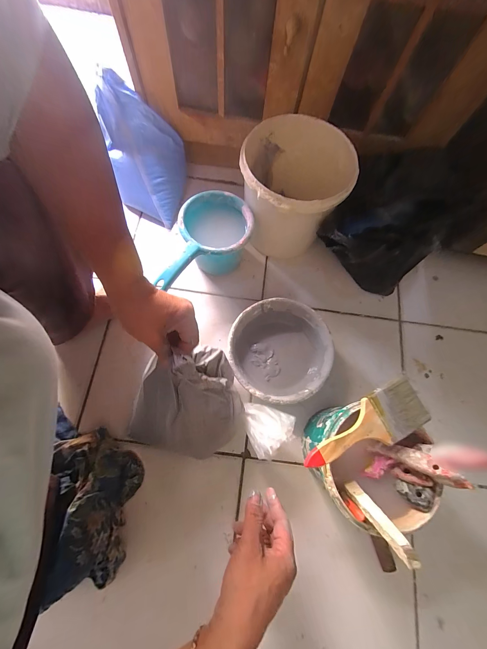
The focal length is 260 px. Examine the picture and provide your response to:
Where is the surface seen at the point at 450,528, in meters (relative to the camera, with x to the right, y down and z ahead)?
(0.369, 0.364, 0.457)

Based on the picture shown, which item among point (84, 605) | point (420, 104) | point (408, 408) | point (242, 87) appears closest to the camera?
point (408, 408)

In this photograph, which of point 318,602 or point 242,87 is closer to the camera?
point 318,602

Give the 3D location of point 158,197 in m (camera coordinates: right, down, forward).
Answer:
(-0.196, -0.294, 0.593)

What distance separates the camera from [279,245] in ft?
1.881

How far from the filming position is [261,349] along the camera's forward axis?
0.531 metres

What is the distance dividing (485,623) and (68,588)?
68.0 centimetres

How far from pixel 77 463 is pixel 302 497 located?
393mm

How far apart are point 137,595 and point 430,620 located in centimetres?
48.3

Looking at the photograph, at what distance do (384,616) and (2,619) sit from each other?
0.544 m

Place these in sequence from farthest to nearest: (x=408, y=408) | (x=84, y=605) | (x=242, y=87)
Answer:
(x=242, y=87)
(x=84, y=605)
(x=408, y=408)

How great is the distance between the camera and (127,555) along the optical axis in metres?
0.433

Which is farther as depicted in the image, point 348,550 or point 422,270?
point 422,270

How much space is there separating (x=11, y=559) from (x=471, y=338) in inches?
30.94

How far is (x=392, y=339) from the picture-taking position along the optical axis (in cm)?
56.1

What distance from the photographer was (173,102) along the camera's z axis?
55.6 centimetres

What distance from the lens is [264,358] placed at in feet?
1.723

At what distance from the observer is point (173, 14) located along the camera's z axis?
1.400 feet

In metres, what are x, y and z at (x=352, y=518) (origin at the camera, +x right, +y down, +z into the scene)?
(0.141, 0.250, 0.329)

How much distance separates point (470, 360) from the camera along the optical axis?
1.840ft

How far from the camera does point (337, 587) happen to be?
429 millimetres

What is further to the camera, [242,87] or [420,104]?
[242,87]

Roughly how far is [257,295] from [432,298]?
0.403m
